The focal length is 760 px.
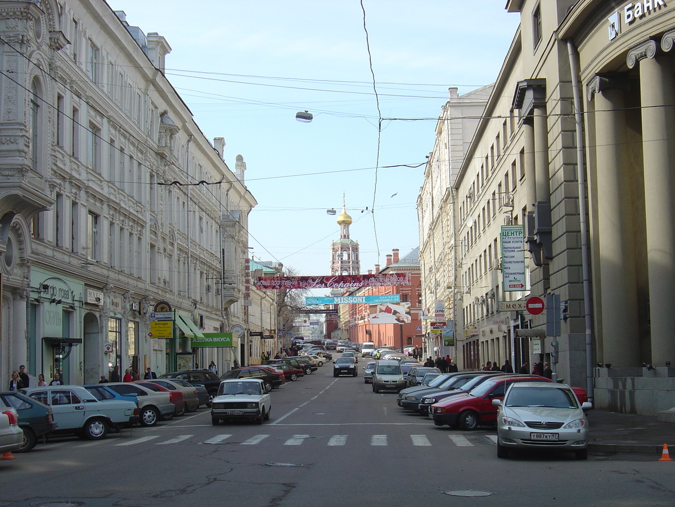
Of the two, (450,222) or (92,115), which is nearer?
(92,115)

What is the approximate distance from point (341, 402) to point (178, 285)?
729 inches

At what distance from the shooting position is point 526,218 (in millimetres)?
29703

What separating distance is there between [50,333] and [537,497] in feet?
69.6

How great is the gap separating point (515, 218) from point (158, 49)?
2323 centimetres

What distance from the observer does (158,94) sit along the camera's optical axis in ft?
142

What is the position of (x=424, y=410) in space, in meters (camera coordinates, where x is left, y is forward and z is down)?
(-2.83, 24.66, 5.06)

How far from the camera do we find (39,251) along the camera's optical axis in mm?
25875

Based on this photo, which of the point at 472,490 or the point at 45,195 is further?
the point at 45,195

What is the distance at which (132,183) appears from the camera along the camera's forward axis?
38.2m

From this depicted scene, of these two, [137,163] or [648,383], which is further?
[137,163]

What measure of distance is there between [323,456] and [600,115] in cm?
1556

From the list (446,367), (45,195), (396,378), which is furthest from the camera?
(446,367)

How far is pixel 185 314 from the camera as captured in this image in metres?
49.0

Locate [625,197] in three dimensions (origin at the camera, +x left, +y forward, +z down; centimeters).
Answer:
(-916, 2423, -178)

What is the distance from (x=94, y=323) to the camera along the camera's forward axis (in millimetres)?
32281

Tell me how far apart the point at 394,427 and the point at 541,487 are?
10.9 m

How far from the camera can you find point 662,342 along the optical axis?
21.5 meters

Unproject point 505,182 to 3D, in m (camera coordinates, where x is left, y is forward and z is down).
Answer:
(-8.40, 38.03, -3.55)

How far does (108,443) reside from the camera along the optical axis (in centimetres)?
1864

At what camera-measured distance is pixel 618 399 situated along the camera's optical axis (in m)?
22.5

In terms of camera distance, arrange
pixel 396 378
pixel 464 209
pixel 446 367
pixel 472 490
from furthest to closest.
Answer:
1. pixel 464 209
2. pixel 446 367
3. pixel 396 378
4. pixel 472 490

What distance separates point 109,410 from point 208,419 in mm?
6552
